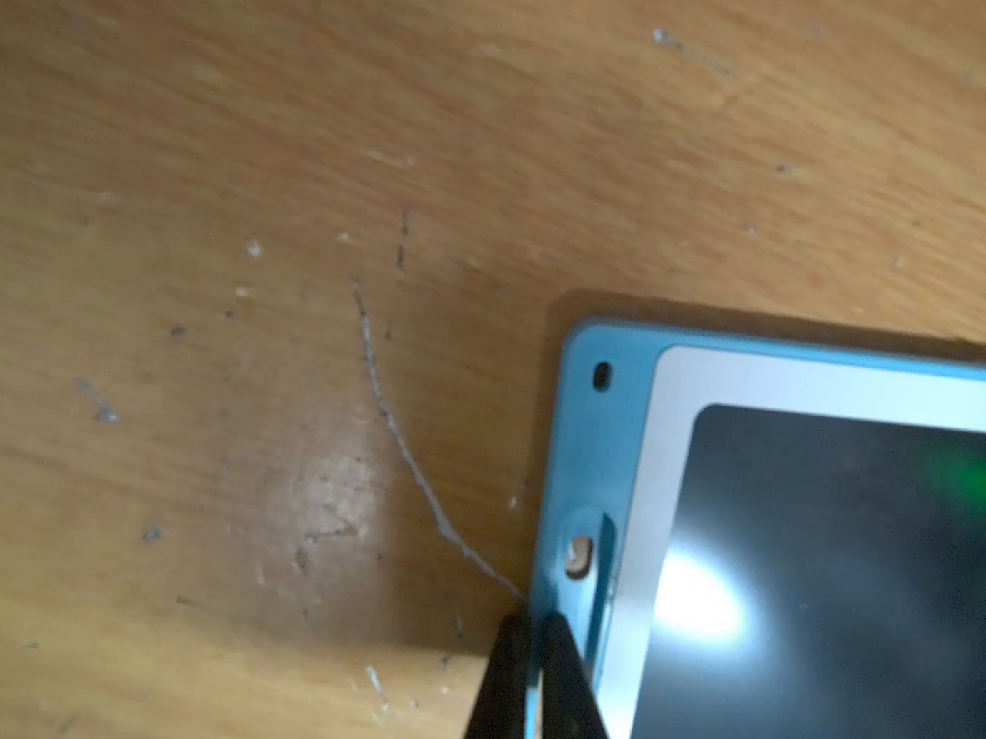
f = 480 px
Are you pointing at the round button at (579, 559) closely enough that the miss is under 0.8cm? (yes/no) no
